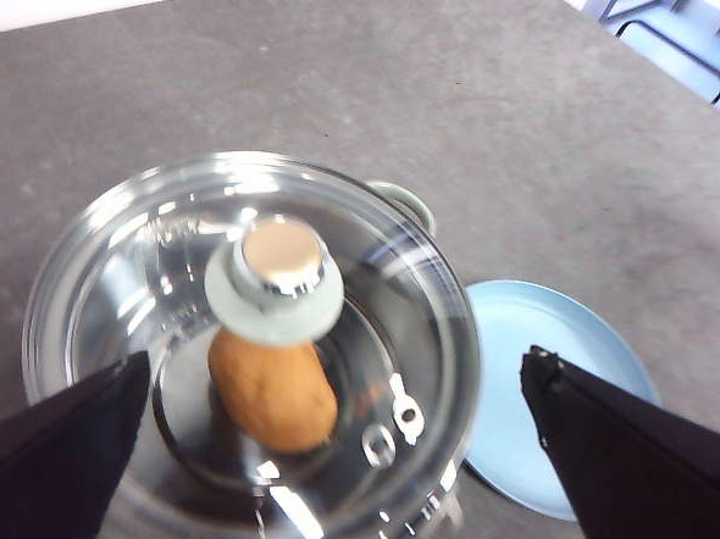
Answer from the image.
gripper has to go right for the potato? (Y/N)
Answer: N.
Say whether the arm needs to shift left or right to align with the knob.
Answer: The knob? left.
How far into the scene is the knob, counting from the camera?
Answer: I'd say 258 mm.
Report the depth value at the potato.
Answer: Close to 316 mm.
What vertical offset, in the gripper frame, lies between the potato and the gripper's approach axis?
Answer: Looks like 113 mm down.
